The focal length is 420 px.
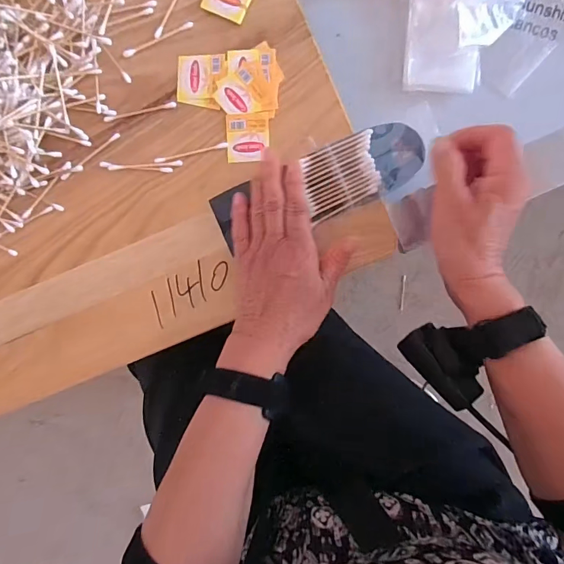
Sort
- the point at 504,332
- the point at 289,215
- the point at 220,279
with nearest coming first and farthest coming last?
the point at 504,332 < the point at 289,215 < the point at 220,279

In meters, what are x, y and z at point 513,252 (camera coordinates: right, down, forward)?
(0.468, -0.059, 0.840)

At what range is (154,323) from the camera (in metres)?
0.400

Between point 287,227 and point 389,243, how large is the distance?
3.71 inches

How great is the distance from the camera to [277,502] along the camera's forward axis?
374mm

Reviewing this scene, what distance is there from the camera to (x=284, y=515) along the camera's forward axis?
351mm

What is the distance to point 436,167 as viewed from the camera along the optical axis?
0.316m

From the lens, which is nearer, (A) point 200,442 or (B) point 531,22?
(A) point 200,442

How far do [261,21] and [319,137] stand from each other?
0.385ft

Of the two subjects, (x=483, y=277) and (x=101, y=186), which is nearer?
(x=483, y=277)

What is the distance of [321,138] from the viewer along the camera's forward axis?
0.373 metres

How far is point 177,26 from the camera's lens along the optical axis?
384mm

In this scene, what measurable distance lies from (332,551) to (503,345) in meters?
0.193

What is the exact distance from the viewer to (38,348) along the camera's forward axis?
424mm

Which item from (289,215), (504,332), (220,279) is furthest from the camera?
(220,279)

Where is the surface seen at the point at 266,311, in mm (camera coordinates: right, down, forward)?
(-13, 24, 335)

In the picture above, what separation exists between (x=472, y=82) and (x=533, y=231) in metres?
0.538

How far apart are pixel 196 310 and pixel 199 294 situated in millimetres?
15

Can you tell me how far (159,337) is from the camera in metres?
0.400

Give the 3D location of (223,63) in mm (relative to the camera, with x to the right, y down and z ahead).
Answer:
(-53, -199, 377)

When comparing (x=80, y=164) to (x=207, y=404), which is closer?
(x=207, y=404)

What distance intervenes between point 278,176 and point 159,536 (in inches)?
10.91

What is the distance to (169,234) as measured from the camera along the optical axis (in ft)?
1.307
